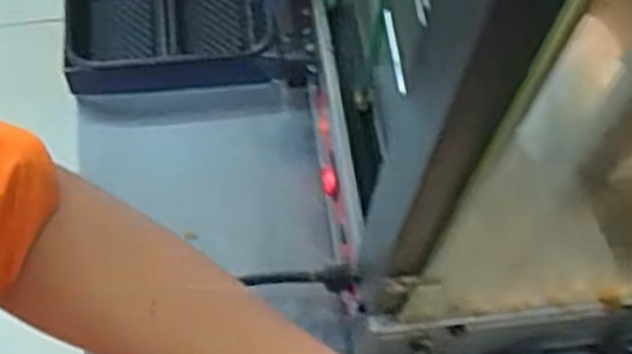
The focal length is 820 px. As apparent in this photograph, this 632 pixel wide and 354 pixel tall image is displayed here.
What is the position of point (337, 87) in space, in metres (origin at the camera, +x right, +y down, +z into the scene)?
(0.014, -0.062, 0.574)

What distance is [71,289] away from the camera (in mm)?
353

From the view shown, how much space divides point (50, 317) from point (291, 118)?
1.084 feet

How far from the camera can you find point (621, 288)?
18.70 inches

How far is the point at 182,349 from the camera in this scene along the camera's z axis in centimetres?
35.6

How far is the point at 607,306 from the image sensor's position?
1.576 feet

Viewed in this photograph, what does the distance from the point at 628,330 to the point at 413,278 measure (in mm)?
245

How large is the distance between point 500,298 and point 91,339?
226 millimetres

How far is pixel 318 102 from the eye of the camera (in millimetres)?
595

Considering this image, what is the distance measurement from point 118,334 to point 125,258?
36 mm

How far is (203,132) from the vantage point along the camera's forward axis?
665 mm

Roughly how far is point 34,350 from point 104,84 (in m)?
0.84

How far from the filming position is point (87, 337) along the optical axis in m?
0.36

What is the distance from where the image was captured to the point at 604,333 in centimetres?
56.7

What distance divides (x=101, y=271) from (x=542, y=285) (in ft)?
0.79

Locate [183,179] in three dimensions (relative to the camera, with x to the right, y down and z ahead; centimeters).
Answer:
(-11.4, 0.2, 69.3)

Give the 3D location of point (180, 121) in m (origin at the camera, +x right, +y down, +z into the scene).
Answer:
(-0.110, -0.045, 0.658)

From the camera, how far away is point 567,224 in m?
0.40
